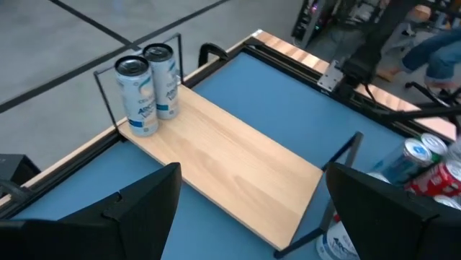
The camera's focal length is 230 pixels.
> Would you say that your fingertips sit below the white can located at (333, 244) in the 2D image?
no
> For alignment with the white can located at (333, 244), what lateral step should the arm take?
right by 16.2 centimeters
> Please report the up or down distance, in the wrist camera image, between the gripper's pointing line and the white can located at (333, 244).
down by 25.9 centimeters
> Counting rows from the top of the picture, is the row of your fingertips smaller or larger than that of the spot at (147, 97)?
larger
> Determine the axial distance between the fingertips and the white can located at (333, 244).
approximately 21.0 centimeters
